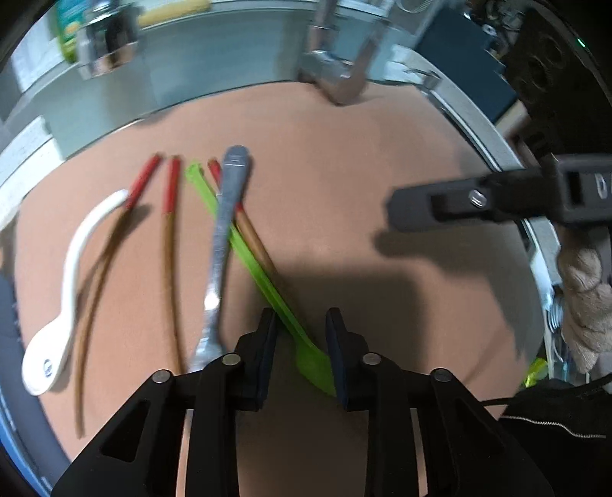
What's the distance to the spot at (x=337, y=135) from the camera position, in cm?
18 centimeters
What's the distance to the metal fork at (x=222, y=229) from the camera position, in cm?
13 centimeters
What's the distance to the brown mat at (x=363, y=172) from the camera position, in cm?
17 centimeters
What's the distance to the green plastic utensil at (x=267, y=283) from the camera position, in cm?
13 centimeters
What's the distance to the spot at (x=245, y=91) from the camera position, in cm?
18 centimeters
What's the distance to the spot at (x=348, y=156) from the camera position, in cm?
17 centimeters
